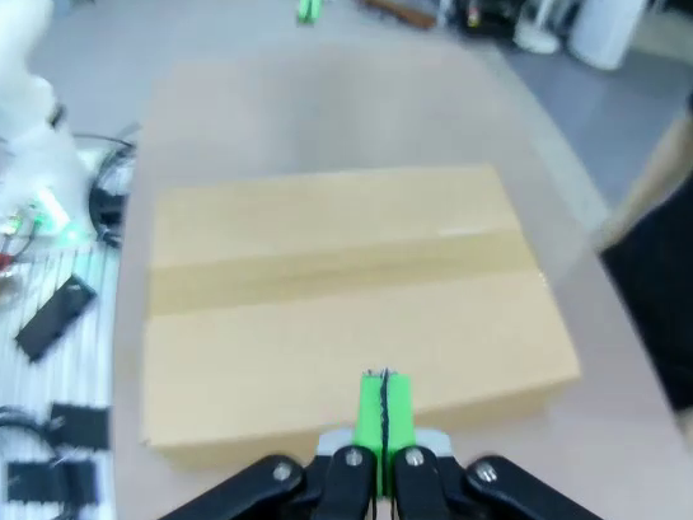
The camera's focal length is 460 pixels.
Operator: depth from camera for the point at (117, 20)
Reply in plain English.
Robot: In this image, the depth of the point at (117, 20) is roughly 2707 mm.
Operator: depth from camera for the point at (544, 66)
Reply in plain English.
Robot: In this image, the depth of the point at (544, 66) is roughly 2558 mm.
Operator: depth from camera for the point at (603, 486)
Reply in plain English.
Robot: In this image, the depth of the point at (603, 486) is roughly 377 mm.
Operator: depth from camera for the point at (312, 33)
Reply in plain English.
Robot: In this image, the depth of the point at (312, 33) is roughly 2552 mm.
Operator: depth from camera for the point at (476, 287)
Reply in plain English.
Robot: In this image, the depth of the point at (476, 287) is roughly 378 mm.
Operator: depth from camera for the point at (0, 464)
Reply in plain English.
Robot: In this image, the depth of the point at (0, 464) is roughly 466 mm.
